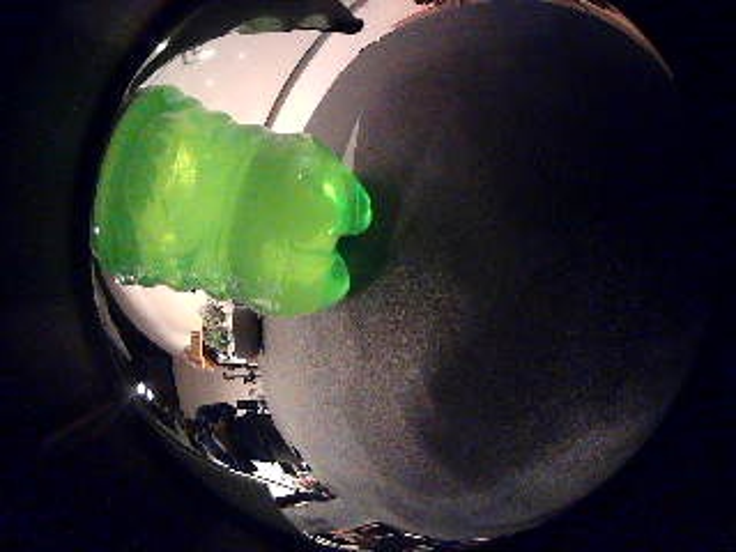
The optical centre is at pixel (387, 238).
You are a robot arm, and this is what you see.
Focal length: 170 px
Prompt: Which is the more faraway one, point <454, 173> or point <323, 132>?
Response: Point <323, 132>.

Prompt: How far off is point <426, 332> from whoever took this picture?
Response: About 4.1 cm.

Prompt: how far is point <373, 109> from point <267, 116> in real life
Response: About 73.0 cm.

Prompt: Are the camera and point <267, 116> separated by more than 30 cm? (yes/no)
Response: Yes.

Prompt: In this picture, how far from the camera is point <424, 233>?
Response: About 4.9 cm.

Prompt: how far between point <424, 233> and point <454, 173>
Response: About 1.9 cm.

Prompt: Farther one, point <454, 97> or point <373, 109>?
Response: Point <373, 109>.

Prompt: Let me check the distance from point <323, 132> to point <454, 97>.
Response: About 21.4 cm.

